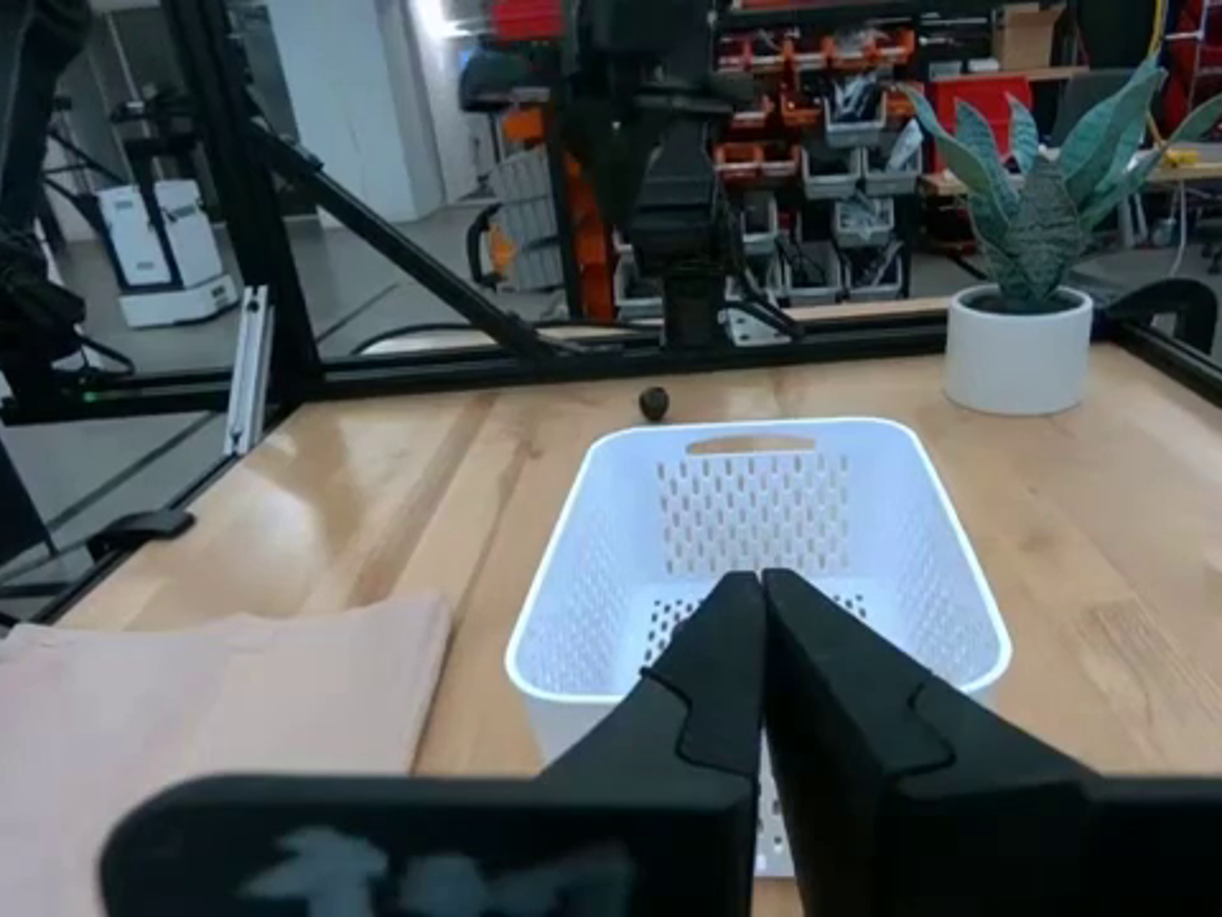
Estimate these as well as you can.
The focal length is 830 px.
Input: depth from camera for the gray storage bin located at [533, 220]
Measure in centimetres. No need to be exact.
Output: It's 310 cm away.
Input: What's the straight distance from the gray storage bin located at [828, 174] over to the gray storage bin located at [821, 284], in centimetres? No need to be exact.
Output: It comes to 35 cm.
